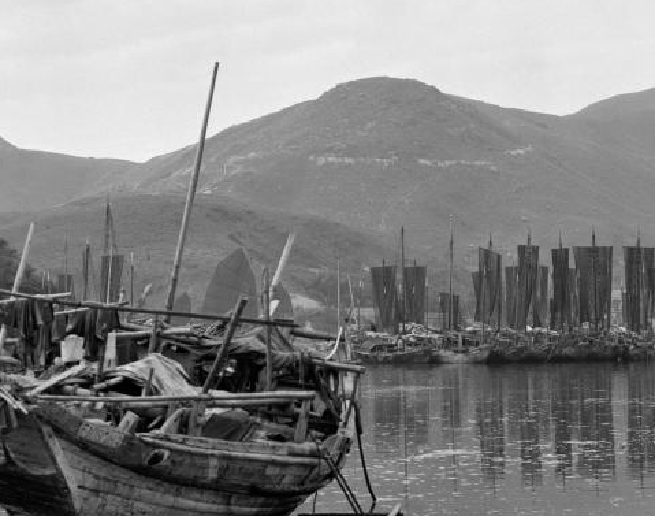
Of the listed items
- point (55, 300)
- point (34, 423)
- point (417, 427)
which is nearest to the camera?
point (34, 423)

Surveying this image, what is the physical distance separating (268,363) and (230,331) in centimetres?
195

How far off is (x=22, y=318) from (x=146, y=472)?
634 cm

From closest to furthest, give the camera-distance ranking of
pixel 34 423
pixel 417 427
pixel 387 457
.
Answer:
1. pixel 34 423
2. pixel 387 457
3. pixel 417 427

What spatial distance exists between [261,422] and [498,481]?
10375 millimetres

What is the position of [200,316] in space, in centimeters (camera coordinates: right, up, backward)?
(-182, -84, -2055)

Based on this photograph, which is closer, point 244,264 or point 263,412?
point 263,412

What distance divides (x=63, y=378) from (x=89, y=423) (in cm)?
133

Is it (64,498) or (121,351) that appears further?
(121,351)

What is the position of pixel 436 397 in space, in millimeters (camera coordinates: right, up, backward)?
(4541, -5793, -59831)

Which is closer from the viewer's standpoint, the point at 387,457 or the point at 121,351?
the point at 121,351

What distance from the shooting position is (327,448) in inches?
865

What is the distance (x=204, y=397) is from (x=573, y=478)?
1351 centimetres

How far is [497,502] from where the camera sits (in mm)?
26693

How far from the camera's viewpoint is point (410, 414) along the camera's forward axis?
50498 mm

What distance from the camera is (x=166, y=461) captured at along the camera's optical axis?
1826 cm

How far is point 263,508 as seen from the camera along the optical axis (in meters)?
20.3

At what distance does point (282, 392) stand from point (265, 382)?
34 cm

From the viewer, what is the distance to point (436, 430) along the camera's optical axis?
144 feet

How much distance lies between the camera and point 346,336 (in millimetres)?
25408

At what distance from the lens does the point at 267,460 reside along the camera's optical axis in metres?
19.9

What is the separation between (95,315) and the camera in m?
23.1

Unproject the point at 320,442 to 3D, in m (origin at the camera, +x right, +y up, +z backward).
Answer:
(-0.10, -2.85, -22.19)
